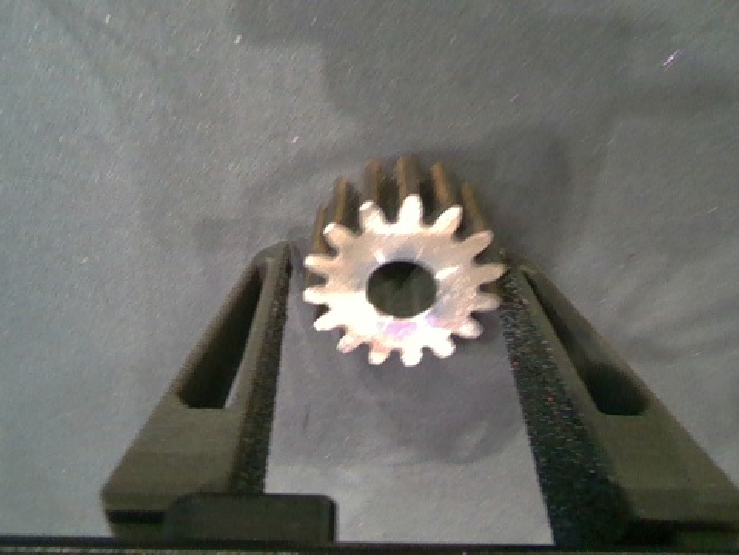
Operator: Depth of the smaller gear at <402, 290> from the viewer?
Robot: Around 0.114 m.
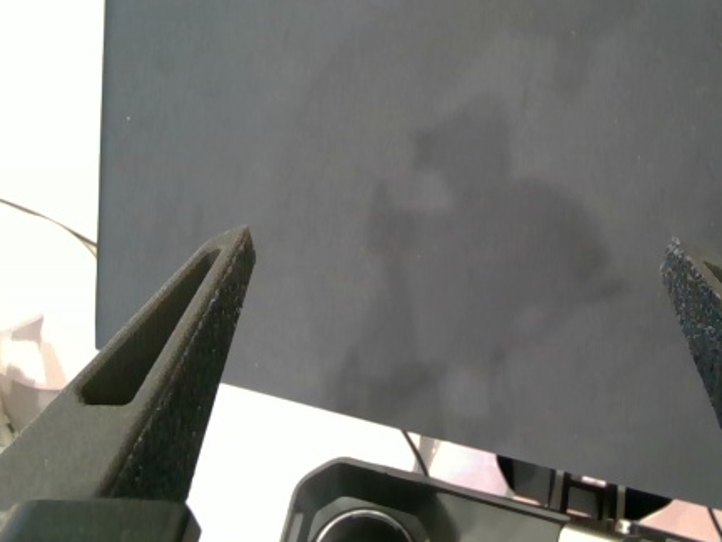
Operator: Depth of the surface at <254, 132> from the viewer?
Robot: Around 0.371 m.
